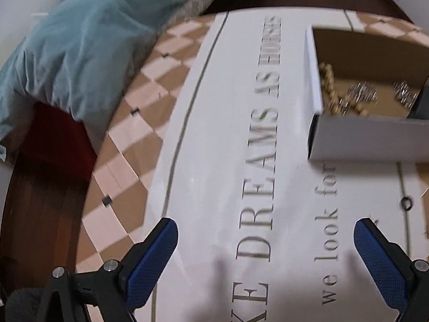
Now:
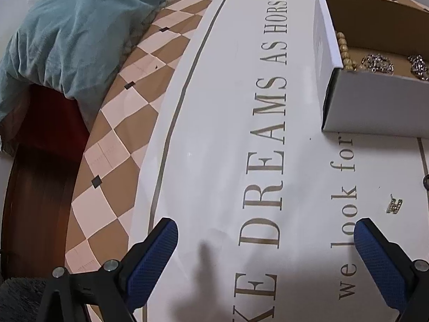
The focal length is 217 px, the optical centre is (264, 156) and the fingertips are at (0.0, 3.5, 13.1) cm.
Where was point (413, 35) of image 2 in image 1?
[398, 64]
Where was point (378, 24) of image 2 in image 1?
[364, 56]
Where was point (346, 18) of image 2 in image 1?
[334, 52]
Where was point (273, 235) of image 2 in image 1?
[265, 250]
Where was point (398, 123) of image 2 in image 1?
[377, 152]
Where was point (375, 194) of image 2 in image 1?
[355, 215]
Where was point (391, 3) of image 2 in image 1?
[377, 37]
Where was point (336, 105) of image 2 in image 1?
[318, 142]
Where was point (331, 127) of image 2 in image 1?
[316, 157]
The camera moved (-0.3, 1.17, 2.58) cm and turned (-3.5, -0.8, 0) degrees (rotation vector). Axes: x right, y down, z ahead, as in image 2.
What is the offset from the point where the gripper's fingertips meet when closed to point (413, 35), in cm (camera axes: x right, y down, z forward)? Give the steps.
In image 1: (398, 64)
Lens distortion: too large to triangulate
Estimated depth ≈ 16.7 cm
Right of the camera ≈ 16.3 cm
Down from the camera ≈ -13.3 cm
Offset = (right, down, depth) − fingertips = (16.3, -13.3, 16.7) − (0.0, 3.5, 13.1) = (16.3, -16.8, 3.6) cm
Between the fingers? no
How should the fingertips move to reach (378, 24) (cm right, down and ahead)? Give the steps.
In image 1: (364, 56)
Lens distortion: too large to triangulate
Estimated depth ≈ 16.9 cm
Right of the camera ≈ 11.7 cm
Down from the camera ≈ -13.5 cm
Offset = (right, down, depth) − fingertips = (11.7, -13.5, 16.9) − (0.0, 3.5, 13.1) = (11.7, -17.0, 3.8) cm
Between the fingers? no
